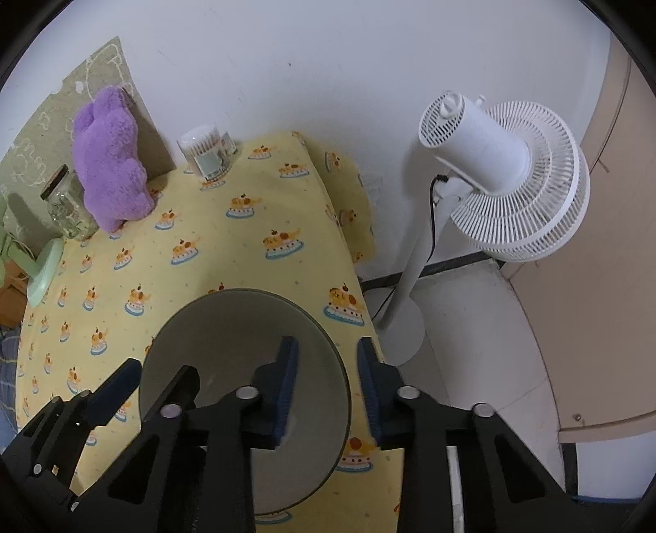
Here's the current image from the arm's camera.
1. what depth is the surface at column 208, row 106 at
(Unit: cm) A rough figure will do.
29
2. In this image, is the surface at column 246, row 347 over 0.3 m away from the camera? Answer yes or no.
no
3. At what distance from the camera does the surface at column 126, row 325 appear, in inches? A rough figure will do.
8
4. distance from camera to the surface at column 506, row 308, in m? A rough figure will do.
0.90
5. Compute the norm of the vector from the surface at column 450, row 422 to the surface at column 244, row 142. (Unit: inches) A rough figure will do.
17
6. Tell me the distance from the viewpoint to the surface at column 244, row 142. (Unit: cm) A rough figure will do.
35
